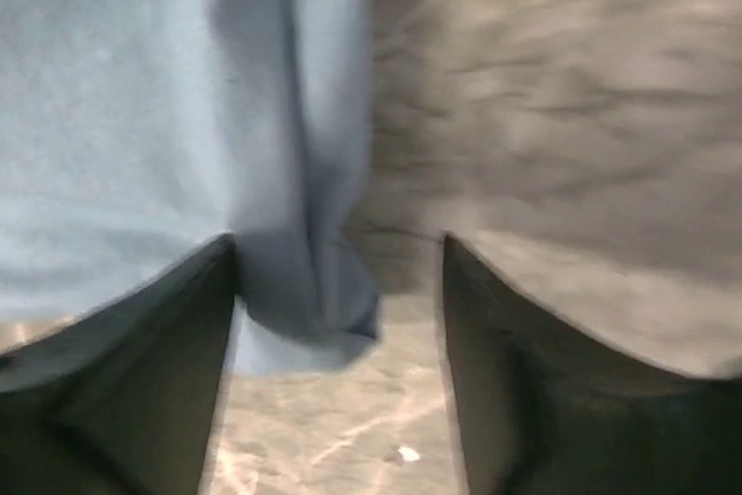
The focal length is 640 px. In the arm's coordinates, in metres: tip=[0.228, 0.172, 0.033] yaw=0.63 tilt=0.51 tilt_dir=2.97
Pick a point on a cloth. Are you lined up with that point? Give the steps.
Cloth: pixel (98, 57)
Spot straight below the gripper: (373, 201)
Error right in the image: about -0.070 m
Error up in the image: about 0.035 m
Image right, in the arm's axes = (cos(yaw), sin(yaw)) = (cos(0.63), sin(0.63)) = (0.808, 0.589)
Image up, in the arm's axes = (-sin(yaw), cos(yaw)) = (-0.589, 0.808)
Move = error right * image right + error up * image up = -0.070 * (0.808, 0.589) + 0.035 * (-0.589, 0.808) = (-0.077, -0.013) m
Goal = tip + move = (0.228, 0.172) + (-0.077, -0.013) = (0.151, 0.159) m
Length of the move = sqrt((-0.077)^2 + (-0.013)^2) = 0.078 m
Lined up (within 0.02 m)? 0.078 >= 0.02, so no
